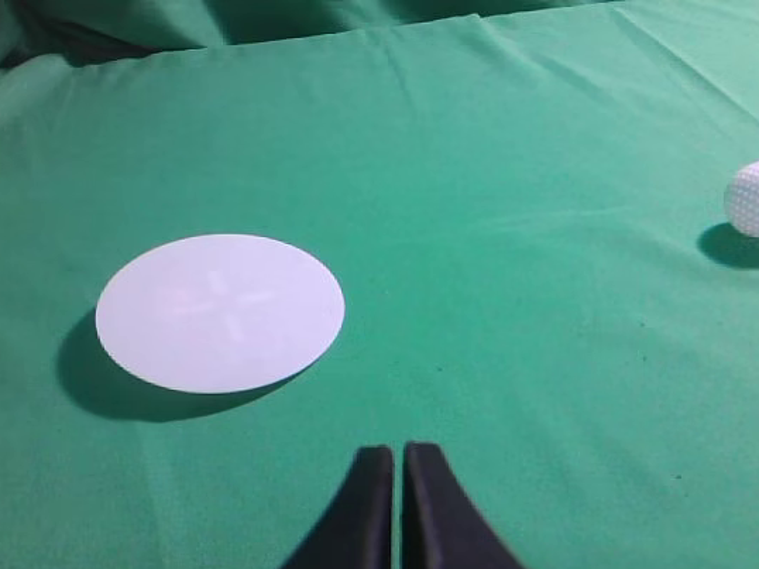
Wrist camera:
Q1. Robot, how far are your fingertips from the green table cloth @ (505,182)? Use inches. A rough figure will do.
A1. ~14 in

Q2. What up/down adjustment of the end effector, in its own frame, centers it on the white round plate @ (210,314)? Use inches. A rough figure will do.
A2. 2 in down

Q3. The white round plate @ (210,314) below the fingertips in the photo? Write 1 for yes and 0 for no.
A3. 0

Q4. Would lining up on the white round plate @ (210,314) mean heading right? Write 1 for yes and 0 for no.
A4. 0

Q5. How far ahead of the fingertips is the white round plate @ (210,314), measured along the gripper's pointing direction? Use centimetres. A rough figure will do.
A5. ~22 cm

